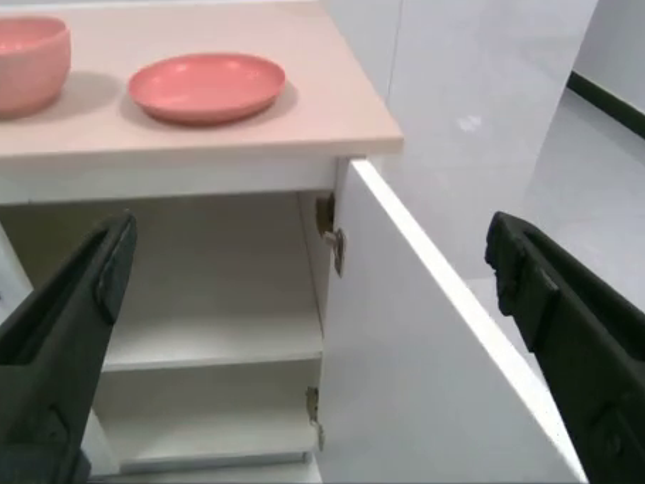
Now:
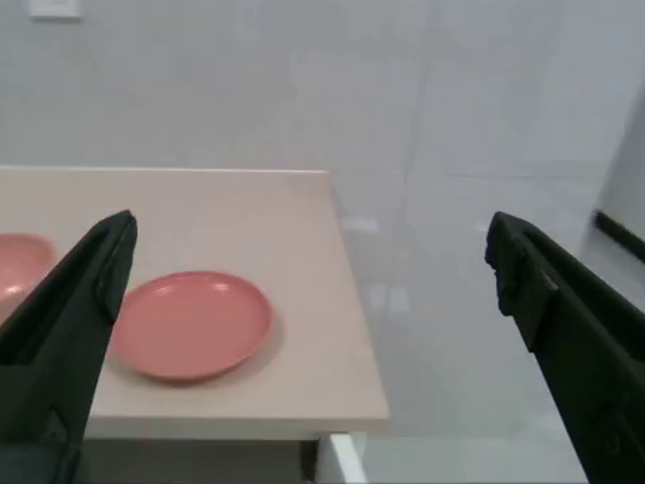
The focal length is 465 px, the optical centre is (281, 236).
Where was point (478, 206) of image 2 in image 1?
[465, 40]
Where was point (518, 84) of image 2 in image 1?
out of view
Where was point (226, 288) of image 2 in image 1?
[238, 66]
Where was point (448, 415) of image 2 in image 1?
hidden
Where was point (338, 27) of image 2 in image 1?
out of view
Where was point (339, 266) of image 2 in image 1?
[342, 53]
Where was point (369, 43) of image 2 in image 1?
out of view
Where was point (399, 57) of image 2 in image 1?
out of view
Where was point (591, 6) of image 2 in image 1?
out of view
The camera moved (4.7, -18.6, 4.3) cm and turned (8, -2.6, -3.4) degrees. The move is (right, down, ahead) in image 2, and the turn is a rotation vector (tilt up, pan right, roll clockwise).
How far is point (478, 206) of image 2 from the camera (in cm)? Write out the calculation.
Same point in image 1: (465, 40)
Lens distortion: small
Corrected for the turn = (465, 40) rotated by (-8, 2.6, 3.4) degrees = (490, 121)
Parallax in y = 121 - 206 = -85 px
Pixels from centre = 121 - 236 = -115 px
Depth = (focal length * move down - pixels from centre * move ahead) / parallax = (465 * (-18.6) - (-115) * 4.3) / (-85) = (-8649 - (-494.5)) / (-85) = -8154.5 / (-85) = 95.9 cm
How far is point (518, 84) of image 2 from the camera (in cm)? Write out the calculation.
Same point in image 1: out of view, so can't triangulate
Depth by eye: about 82.7 cm
